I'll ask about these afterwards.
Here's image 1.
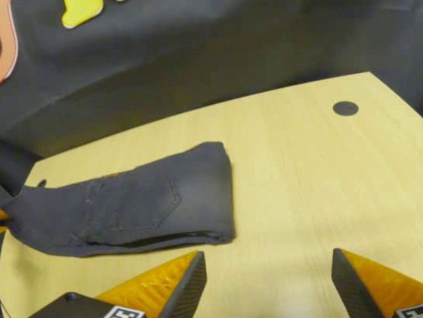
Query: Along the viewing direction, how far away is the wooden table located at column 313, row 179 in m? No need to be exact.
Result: About 0.33m
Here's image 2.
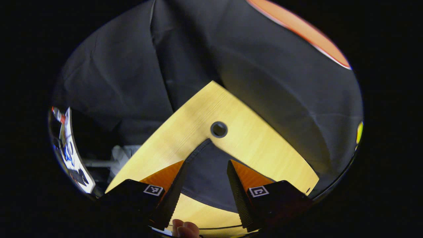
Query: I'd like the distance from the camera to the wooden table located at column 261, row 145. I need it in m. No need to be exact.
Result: About 0.32m
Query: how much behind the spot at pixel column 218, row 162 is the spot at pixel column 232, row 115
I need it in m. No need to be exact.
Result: About 0.07m
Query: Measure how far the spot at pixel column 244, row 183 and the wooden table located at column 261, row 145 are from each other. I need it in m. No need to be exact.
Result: About 0.28m
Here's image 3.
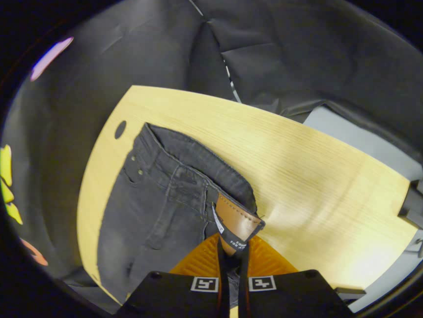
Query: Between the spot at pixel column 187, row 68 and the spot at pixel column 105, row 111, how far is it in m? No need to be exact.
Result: About 0.35m
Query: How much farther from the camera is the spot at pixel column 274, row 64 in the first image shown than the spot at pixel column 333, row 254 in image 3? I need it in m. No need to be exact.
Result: 0.37m
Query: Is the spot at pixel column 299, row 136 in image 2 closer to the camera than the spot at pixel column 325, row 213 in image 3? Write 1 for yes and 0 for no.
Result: 0
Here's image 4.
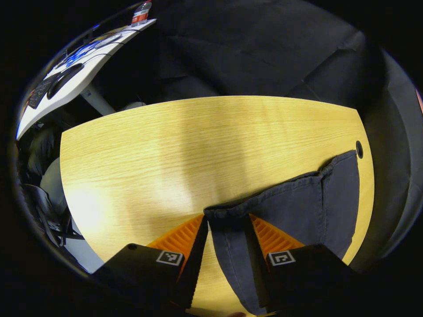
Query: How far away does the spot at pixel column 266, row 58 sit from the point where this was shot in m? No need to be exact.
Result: About 0.38m
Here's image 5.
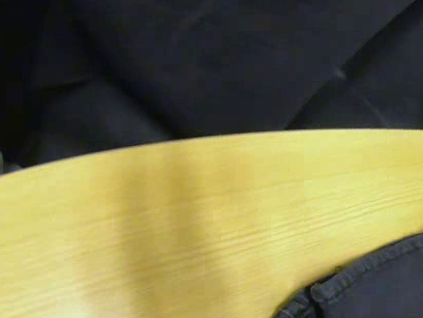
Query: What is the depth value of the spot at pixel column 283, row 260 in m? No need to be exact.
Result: About 0.23m
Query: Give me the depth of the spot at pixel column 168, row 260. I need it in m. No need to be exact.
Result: About 0.21m
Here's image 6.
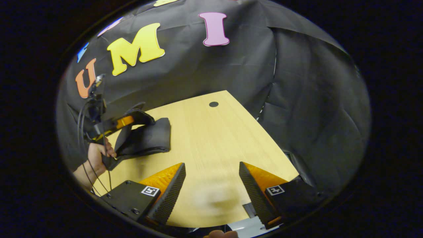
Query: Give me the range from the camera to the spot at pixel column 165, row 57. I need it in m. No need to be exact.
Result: About 0.41m
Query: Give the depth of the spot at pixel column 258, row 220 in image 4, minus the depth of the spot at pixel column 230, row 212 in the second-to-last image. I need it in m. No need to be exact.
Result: -0.12m
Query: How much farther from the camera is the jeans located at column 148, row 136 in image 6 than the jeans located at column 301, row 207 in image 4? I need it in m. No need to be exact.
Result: 0.21m
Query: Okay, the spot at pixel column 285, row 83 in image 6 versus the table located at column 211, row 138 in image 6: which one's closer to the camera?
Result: The table located at column 211, row 138 in image 6
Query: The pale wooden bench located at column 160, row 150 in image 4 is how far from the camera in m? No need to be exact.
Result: About 0.16m
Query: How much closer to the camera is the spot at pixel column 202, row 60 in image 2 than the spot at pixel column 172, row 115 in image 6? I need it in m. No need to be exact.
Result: 0.21m
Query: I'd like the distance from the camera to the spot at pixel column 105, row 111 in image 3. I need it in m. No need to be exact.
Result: About 0.40m
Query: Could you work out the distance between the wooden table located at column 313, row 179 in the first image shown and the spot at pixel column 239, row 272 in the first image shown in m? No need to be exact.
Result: About 0.18m
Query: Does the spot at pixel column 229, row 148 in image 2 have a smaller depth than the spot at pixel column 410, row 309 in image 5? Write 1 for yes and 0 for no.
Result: 0
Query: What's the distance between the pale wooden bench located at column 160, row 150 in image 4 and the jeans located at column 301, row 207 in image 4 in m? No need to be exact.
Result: About 0.20m
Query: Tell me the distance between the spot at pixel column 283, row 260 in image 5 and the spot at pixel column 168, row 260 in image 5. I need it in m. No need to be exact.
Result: About 0.09m
